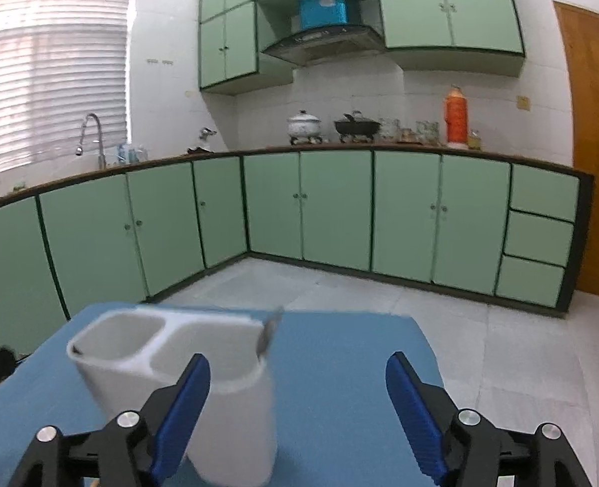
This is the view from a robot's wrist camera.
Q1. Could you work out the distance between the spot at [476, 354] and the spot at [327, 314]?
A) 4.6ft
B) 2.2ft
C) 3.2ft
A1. C

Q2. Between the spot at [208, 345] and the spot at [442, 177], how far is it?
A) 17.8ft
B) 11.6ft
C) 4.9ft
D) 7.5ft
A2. C

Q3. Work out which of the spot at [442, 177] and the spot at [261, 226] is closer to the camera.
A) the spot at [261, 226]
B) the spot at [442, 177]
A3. B

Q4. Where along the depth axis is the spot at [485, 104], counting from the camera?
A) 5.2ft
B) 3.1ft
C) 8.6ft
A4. A

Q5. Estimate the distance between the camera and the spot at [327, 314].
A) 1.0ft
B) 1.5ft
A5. B

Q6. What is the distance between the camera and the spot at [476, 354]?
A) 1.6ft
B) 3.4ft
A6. B

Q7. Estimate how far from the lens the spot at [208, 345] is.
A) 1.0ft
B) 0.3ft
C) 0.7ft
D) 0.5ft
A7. C

